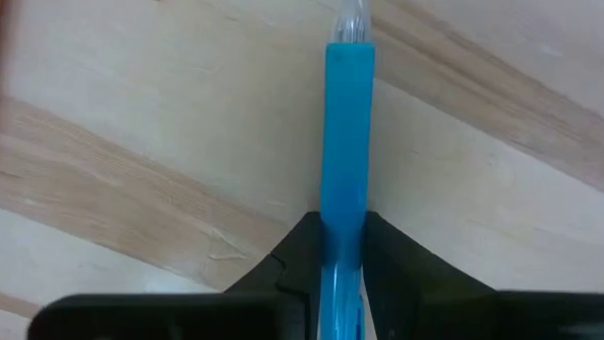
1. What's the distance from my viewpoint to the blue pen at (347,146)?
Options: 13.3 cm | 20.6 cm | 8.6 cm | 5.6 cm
8.6 cm
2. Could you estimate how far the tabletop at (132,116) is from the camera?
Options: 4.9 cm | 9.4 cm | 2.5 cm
9.4 cm
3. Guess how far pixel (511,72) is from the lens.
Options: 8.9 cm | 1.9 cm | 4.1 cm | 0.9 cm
8.9 cm
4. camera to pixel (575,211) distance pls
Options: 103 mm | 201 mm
103 mm
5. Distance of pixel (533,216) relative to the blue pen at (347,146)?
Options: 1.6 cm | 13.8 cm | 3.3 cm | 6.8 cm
6.8 cm
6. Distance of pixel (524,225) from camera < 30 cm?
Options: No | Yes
Yes
